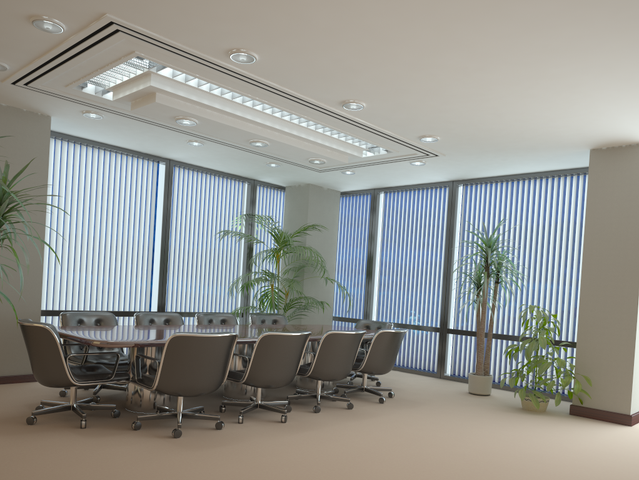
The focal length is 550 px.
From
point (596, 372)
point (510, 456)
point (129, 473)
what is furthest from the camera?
point (596, 372)

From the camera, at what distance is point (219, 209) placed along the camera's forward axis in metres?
9.10

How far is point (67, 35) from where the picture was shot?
432cm

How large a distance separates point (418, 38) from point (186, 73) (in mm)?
2038

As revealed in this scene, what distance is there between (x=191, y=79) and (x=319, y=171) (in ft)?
11.8

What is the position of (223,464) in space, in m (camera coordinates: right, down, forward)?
(-0.67, 1.56, 3.71)

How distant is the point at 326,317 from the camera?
32.1 ft

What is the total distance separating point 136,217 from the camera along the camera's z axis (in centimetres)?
802

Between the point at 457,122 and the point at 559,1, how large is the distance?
93.6 inches

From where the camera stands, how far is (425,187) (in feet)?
29.2

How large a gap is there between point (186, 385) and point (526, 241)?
5415 millimetres

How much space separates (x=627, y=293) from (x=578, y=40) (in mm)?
3238

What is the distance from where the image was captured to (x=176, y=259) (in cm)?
847

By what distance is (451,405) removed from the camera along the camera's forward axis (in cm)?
626

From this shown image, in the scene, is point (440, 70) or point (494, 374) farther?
point (494, 374)

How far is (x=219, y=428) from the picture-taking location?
4595mm

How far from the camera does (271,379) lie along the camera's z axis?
496cm

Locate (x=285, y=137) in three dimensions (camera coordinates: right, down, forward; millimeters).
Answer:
(-379, -1123, 6287)

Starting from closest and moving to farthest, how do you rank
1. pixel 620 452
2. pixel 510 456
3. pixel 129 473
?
pixel 129 473
pixel 510 456
pixel 620 452

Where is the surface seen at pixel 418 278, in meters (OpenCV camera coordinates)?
(1.62, 0.64, 8.98)

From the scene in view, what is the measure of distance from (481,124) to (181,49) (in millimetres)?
3064

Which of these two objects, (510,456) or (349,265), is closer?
(510,456)

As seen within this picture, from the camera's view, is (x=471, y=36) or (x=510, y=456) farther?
(x=510, y=456)
